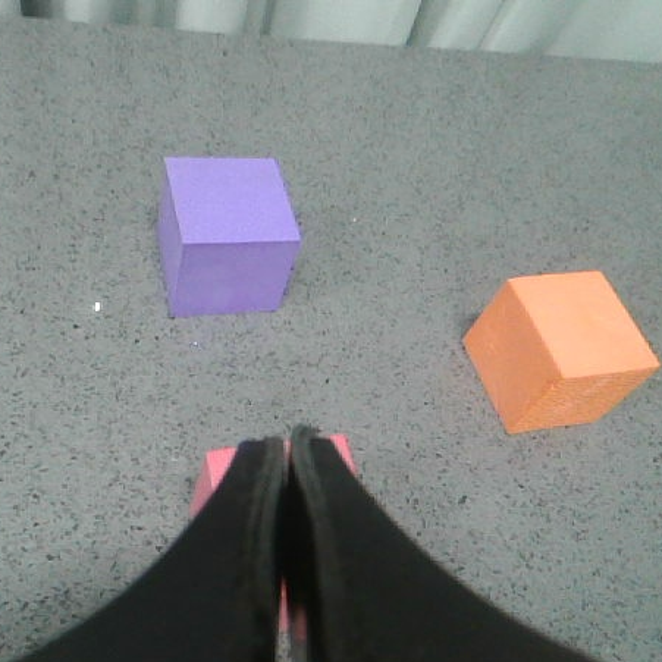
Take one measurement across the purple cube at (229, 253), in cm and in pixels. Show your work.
Physical size ≈ 8.2 cm
Edges: (223, 158), (234, 312)
Size in the image = √((234 − 223)² + (312 − 158)²) = 154 px
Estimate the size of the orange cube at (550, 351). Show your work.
Physical size ≈ 8.2 cm
Edges: (487, 390), (623, 306)
Size in the image = √((623 − 487)² + (390 − 306)²) = 160 px
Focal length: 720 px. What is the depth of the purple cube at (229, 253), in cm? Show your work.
Depth = focal length × physical size / size in the image = 720 × 8.2 / 154 = 38.3 cm
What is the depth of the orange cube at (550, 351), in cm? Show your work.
Depth = focal length × physical size / size in the image = 720 × 8.2 / 160 = 36.9 cm
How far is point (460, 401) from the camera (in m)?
0.394
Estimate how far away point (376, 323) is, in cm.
41.5
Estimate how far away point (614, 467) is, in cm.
39.0
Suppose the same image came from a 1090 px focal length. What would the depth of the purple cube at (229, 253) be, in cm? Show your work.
Depth = focal length × physical size / size in the image = 1090 × 8.2 / 154 = 58.0 cm
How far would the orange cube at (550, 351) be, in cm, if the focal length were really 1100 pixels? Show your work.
Depth = focal length × physical size / size in the image = 1100 × 8.2 / 160 = 56.4 cm
